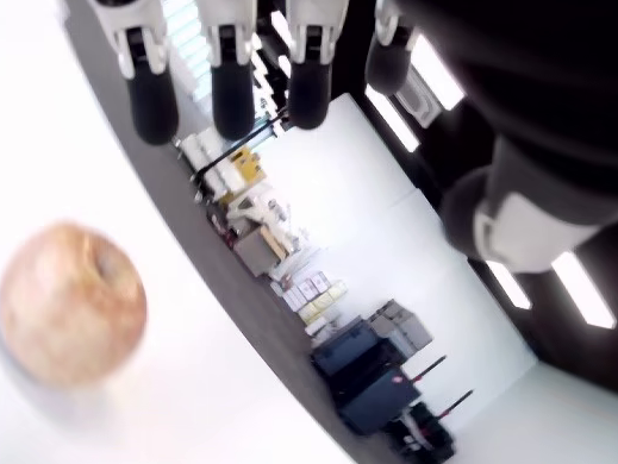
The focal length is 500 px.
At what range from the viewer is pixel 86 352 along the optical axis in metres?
0.195

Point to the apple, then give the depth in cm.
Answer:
(69, 318), 19.2 cm

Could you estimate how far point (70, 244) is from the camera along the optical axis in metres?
0.208

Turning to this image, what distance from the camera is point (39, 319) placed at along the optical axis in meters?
0.190

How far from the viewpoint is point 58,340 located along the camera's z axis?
0.627 ft

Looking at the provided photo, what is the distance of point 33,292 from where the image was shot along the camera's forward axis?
192mm
